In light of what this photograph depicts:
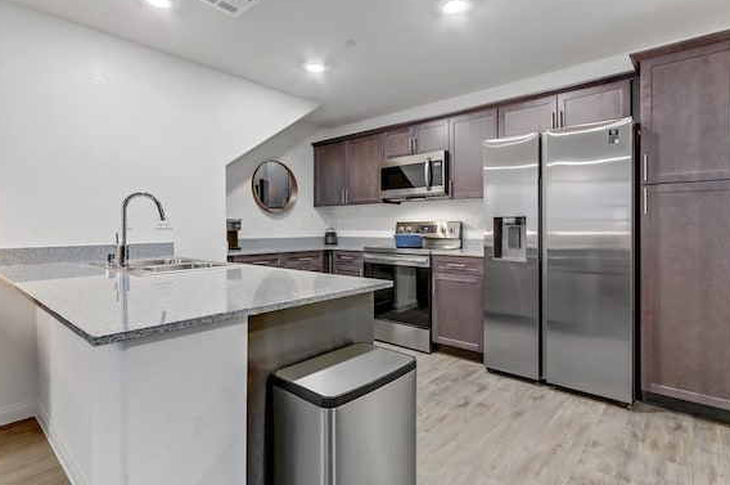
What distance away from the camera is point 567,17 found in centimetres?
252

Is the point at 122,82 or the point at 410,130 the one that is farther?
the point at 410,130

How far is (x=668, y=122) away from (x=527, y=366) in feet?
6.00

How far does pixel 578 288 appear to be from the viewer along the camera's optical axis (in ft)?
9.08

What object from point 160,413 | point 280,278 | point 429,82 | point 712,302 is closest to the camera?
point 160,413

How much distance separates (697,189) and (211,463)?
285cm

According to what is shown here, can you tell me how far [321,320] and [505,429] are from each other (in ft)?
4.69

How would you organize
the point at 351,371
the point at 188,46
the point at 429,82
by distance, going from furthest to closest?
the point at 429,82, the point at 188,46, the point at 351,371

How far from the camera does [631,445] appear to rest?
217cm

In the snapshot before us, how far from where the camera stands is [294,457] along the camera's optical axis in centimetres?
129

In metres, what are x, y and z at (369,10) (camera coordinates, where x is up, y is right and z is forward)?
(1.40, 0.02, 2.43)

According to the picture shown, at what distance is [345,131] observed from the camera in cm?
511

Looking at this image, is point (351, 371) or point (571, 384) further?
point (571, 384)

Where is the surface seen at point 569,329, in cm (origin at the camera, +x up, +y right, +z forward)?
(-59, 139, 281)

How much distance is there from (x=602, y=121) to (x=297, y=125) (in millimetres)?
3232

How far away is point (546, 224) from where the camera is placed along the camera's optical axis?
2893mm

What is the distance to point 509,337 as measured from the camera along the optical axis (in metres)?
3.12

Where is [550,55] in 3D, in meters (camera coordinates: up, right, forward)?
(1.42, 1.41, 3.10)

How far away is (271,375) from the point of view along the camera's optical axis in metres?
1.39

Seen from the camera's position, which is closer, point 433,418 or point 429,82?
point 433,418

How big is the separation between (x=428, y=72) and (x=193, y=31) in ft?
6.01

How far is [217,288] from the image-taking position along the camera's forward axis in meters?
1.52

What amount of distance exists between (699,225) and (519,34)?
1.62 meters
